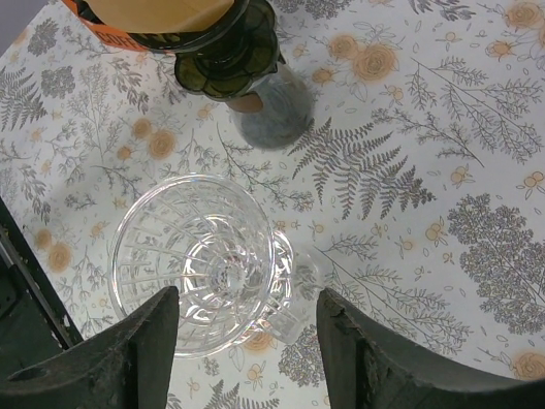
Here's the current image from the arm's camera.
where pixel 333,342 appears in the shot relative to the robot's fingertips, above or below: below
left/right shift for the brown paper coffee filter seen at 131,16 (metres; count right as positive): -0.068
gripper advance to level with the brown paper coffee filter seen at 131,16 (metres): 0.179
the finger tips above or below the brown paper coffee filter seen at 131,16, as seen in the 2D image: below
